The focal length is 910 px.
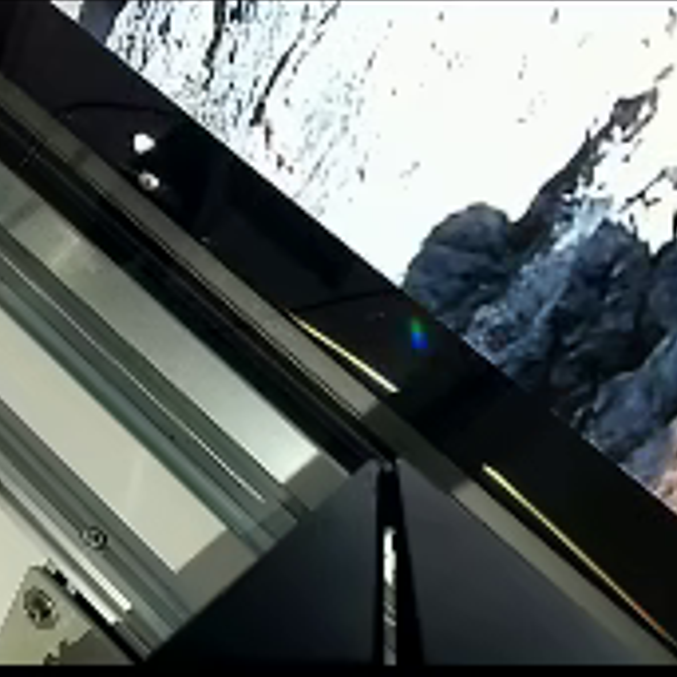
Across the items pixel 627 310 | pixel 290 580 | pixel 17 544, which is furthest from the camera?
pixel 17 544

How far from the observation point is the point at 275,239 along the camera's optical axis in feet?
0.928

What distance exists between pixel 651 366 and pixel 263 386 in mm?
119

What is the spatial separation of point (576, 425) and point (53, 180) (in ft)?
0.625

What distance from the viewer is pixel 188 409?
12.35 inches

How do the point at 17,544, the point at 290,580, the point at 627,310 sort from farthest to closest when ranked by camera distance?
1. the point at 17,544
2. the point at 627,310
3. the point at 290,580

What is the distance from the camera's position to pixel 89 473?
34.0 cm

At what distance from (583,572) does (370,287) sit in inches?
4.13

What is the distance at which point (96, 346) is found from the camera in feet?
1.061

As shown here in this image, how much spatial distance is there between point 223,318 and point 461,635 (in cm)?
20.6

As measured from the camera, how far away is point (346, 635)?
104 mm

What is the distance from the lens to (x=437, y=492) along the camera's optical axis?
0.148 metres

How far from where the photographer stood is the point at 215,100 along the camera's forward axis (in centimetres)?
27.9

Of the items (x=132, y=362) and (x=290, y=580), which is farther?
(x=132, y=362)

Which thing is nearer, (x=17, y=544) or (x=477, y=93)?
(x=477, y=93)

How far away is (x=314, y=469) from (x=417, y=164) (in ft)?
0.343

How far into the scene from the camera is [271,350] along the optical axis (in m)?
0.294

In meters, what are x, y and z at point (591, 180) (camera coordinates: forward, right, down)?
(0.243, 0.065, -0.041)

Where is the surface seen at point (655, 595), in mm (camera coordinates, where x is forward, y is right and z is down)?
(265, 90, 74)

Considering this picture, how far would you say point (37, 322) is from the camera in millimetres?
331

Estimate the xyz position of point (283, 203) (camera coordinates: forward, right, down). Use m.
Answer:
(0.279, -0.017, -0.041)

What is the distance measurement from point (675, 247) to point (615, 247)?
0.046 ft

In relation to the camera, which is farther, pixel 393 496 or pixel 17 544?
pixel 17 544
